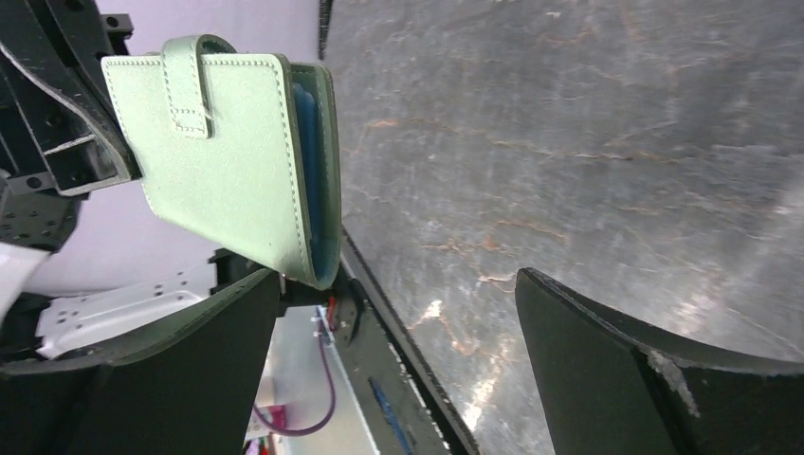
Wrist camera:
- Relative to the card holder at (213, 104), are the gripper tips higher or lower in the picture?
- lower
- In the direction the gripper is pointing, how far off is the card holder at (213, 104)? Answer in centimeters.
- 3.7 cm
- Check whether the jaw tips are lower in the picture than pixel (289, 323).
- no
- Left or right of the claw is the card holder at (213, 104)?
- left
